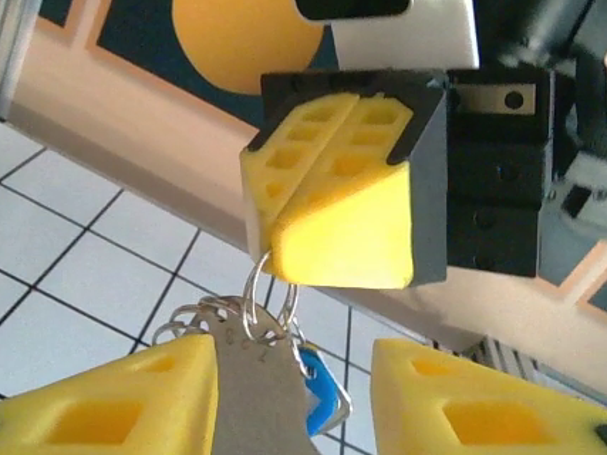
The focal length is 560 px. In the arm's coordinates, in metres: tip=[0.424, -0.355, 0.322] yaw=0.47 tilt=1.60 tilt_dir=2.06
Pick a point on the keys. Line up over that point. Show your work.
Keys: at (260, 404)
Spot straight below the gripper: below the image
Error right in the image: about 0.008 m
Error up in the image: about 0.023 m
Image right, in the arm's axes = (cos(yaw), sin(yaw)) = (cos(0.47), sin(0.47)) = (0.892, 0.453)
Image up, in the arm's axes = (-sin(yaw), cos(yaw)) = (-0.453, 0.892)
Move = error right * image right + error up * image up = 0.008 * (0.892, 0.453) + 0.023 * (-0.453, 0.892) = (-0.003, 0.024) m
New position = tip + move = (0.424, -0.355) + (-0.003, 0.024) = (0.421, -0.331) m
Distance to move = sqrt((-0.003)^2 + 0.024^2) = 0.024 m
Lined up before the move (within 0.02 m)? 0.024 >= 0.02, so no
